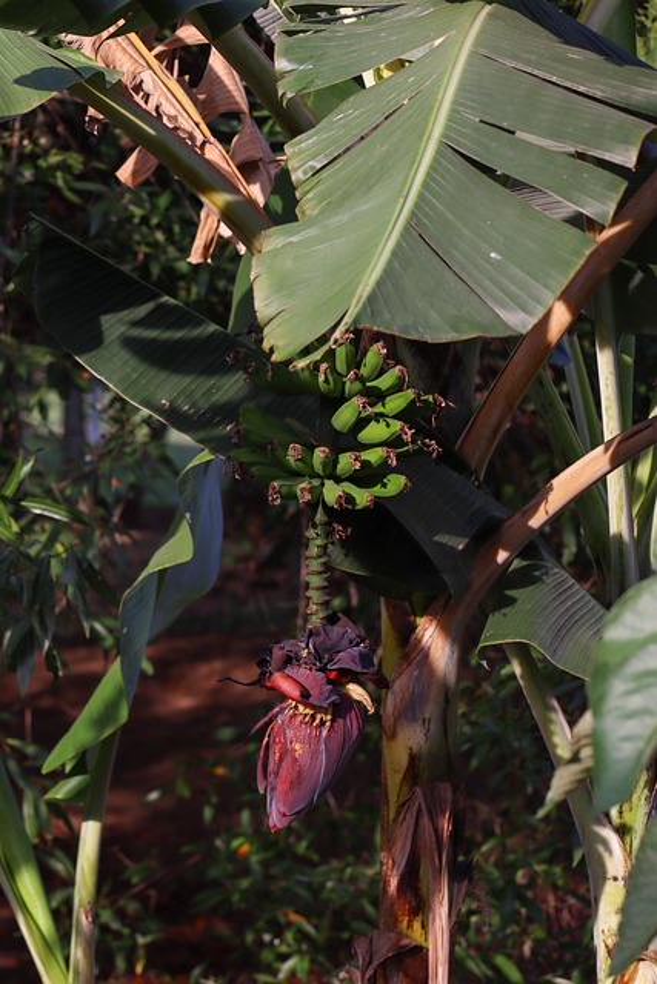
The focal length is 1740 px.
How far off is the green banana at <379, 485> from whoever took this picture?
Answer: 3.02 m
If I drew a straight line from the purple banana blossom at <313, 715> to the green banana at <379, 485>, how long would it be?
Answer: 0.41 m
Is the plant stem at <611, 428> further away from the camera than the purple banana blossom? Answer yes or no.
Answer: yes
